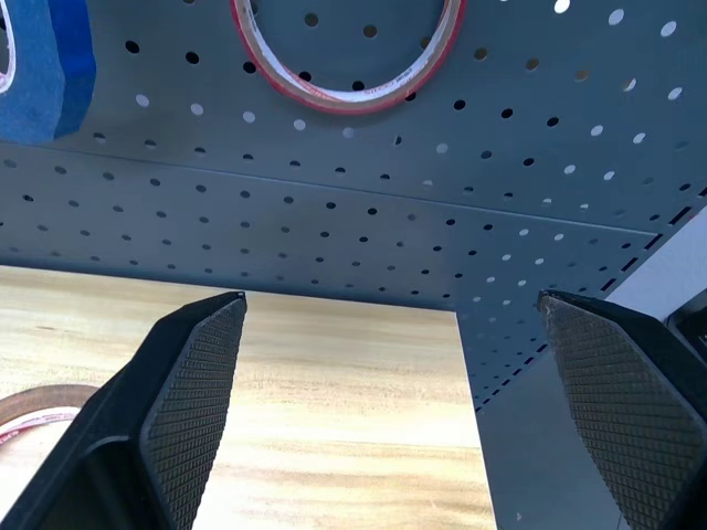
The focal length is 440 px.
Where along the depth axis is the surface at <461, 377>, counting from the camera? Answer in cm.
27.7 cm.
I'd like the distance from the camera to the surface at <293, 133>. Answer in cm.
20.8 cm.
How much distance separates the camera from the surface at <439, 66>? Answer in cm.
17.4 cm.
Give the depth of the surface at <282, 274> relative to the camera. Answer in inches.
11.7 in.
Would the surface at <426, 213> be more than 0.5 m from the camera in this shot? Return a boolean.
False
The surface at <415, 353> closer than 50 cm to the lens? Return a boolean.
True
